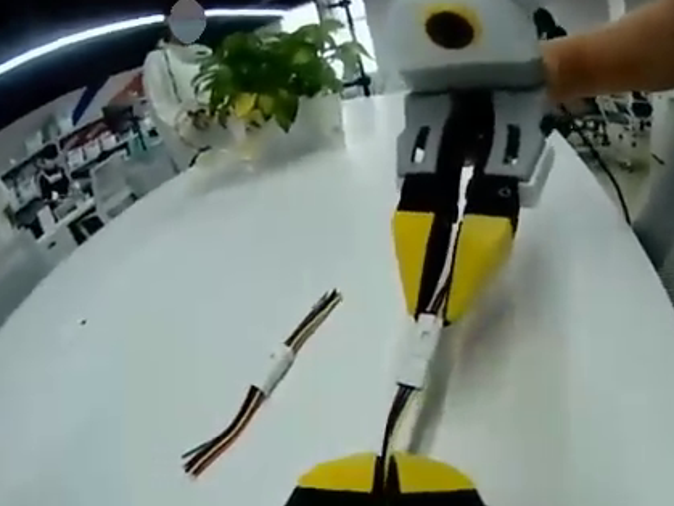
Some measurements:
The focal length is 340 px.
Along the viewing direction, how far away is point (x=348, y=272)? Round it.
27 centimeters.
Let me check the distance from point (x=222, y=498) to point (x=647, y=166). Round it.
373 centimeters.
how far away is point (x=180, y=473) from point (x=214, y=209)
Round it.
46 centimeters.
